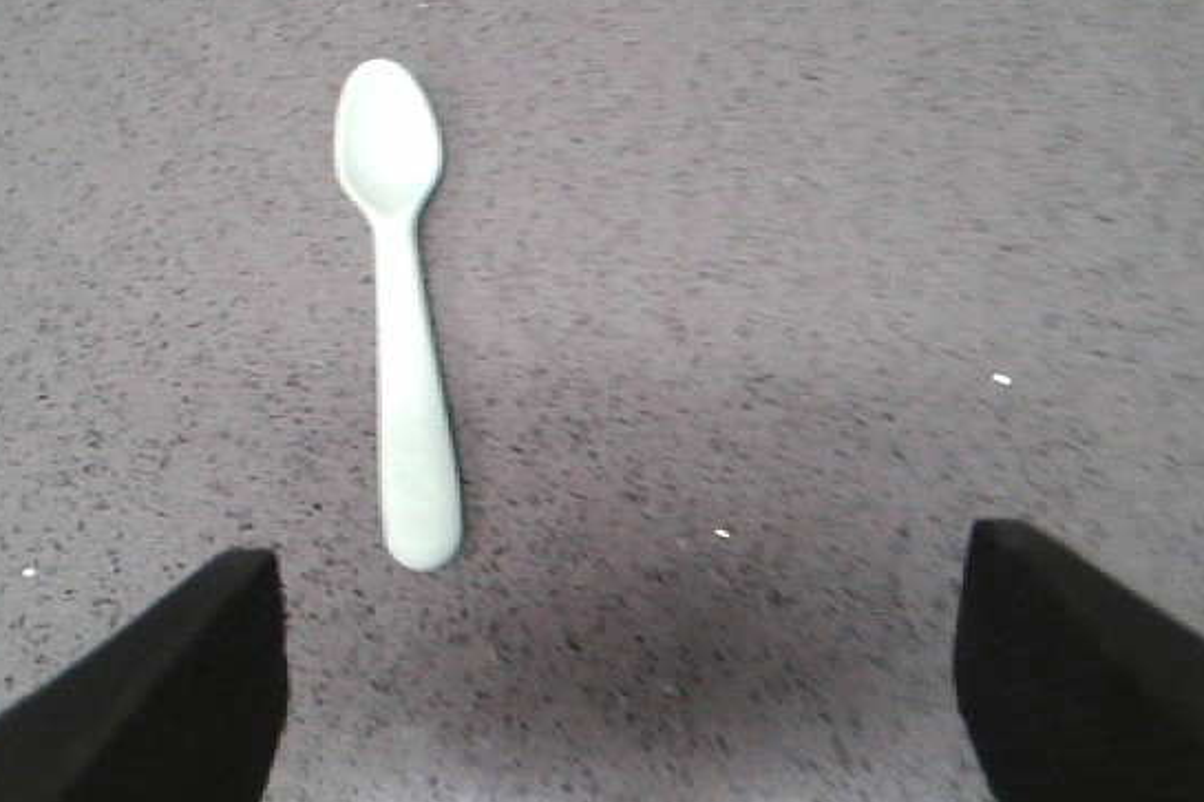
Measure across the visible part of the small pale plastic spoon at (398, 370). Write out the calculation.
Real size ≈ 15.9 cm
Opposite edges: (383, 60), (409, 567)
Size in the image = √((409 - 383)² + (567 - 60)²) = 508 px
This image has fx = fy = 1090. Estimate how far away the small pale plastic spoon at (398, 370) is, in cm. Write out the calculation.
Distance = focal length · real size / size in the image = 1090 · 15.9 / 508 = 34.1 cm
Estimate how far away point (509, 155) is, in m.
0.351
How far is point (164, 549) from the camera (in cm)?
31.4
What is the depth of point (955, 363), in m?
0.326
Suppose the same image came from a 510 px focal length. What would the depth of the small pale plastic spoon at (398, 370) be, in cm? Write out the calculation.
Distance = focal length · real size / size in the image = 510 · 15.9 / 508 = 16.0 cm
